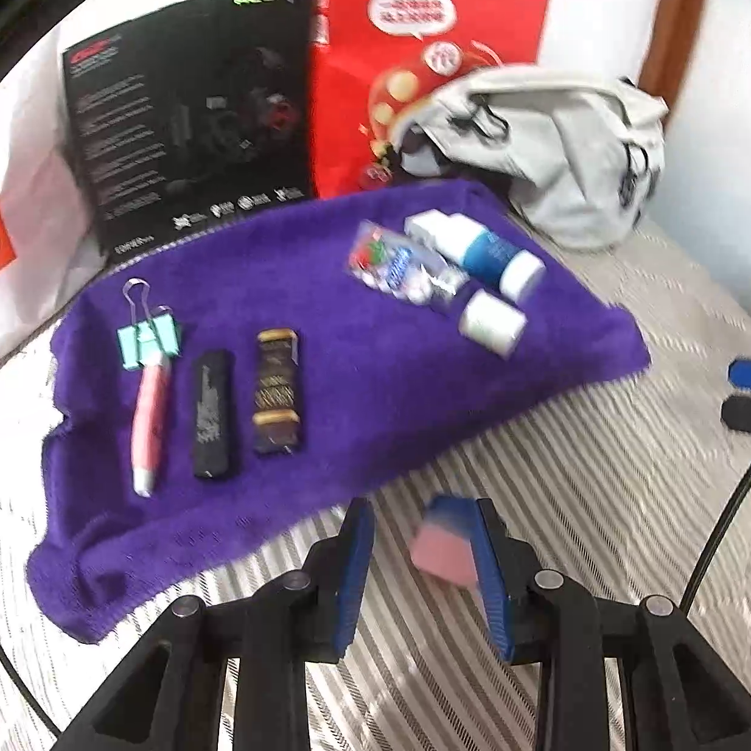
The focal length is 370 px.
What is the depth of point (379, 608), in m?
0.146
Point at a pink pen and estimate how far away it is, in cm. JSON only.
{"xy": [150, 417], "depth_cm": 15.9}
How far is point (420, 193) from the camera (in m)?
0.277
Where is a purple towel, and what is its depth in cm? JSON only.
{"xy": [366, 381], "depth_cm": 20.3}
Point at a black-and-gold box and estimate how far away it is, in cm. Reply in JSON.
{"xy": [277, 391], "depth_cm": 18.1}
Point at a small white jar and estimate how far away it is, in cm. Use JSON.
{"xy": [491, 323], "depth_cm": 20.6}
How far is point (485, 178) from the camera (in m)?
0.313
